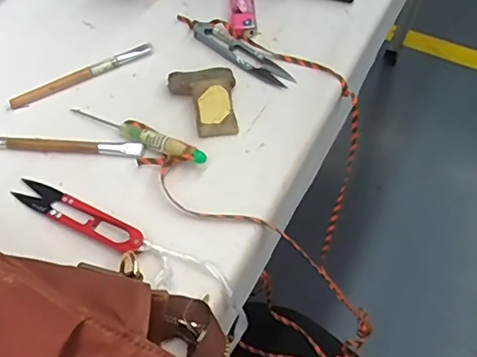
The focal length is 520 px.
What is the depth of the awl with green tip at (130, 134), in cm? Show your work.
Endpoints: (73, 108), (201, 164)
Physical span ≈ 10.4 cm
Apparent span = √((201 − 73)² + (164 − 108)²) = 140 px
Depth = focal length × physical span ÷ apparent span = 520 × 10.4 ÷ 140 = 38.6 cm
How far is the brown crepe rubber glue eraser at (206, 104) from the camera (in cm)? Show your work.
Endpoints: (167, 84), (235, 84)
Physical span ≈ 5.3 cm
Apparent span = 235 − 167 = 68 px
Depth = focal length × physical span ÷ apparent span = 520 × 5.3 ÷ 68 = 40.5 cm
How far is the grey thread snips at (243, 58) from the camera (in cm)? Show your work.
Endpoints: (197, 21), (293, 82)
Physical span ≈ 9.9 cm
Apparent span = √((293 − 197)² + (82 − 21)²) = 114 px
Depth = focal length × physical span ÷ apparent span = 520 × 9.9 ÷ 114 = 45.2 cm
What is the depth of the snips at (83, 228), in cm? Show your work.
Endpoints: (13, 191), (136, 252)
Physical span ≈ 9.0 cm
Apparent span = √((136 − 13)² + (252 − 191)²) = 137 px
Depth = focal length × physical span ÷ apparent span = 520 × 9.0 ÷ 137 = 34.2 cm
